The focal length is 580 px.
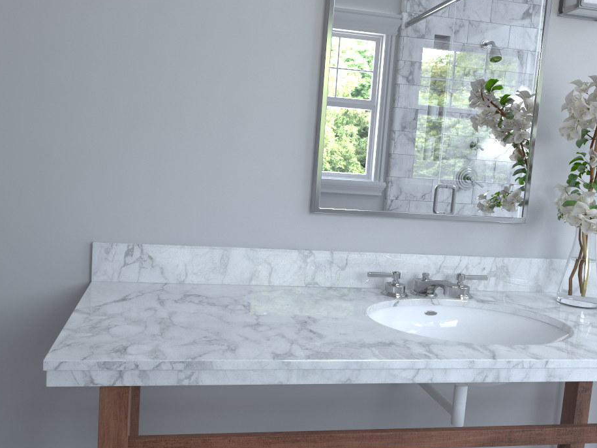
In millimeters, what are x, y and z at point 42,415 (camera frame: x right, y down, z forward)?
(-725, 543, 1626)

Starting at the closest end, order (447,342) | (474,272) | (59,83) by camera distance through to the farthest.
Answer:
1. (447,342)
2. (59,83)
3. (474,272)

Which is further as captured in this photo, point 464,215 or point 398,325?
point 464,215

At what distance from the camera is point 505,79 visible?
5.81ft

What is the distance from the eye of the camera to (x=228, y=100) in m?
1.63

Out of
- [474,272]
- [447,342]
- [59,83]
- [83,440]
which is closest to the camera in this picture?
[447,342]

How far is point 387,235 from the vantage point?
1782 millimetres

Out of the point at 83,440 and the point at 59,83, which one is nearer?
the point at 59,83

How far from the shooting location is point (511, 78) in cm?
178

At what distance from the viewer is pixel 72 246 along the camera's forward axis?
1586 millimetres

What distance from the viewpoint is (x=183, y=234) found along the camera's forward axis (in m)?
1.65

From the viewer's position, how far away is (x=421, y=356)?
1163 millimetres

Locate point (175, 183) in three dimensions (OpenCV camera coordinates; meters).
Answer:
(-0.35, -0.11, 1.63)

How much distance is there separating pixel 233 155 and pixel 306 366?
75 centimetres

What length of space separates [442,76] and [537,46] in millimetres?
326

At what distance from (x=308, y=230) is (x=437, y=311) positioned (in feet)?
1.46

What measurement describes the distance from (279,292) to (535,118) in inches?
37.8

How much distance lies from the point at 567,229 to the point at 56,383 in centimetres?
161

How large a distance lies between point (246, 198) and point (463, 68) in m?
0.75

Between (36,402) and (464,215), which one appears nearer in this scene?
(36,402)

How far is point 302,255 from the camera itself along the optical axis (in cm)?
171

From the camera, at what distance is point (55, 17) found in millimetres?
1507

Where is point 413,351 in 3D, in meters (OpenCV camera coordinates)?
(0.24, 0.26, 1.20)
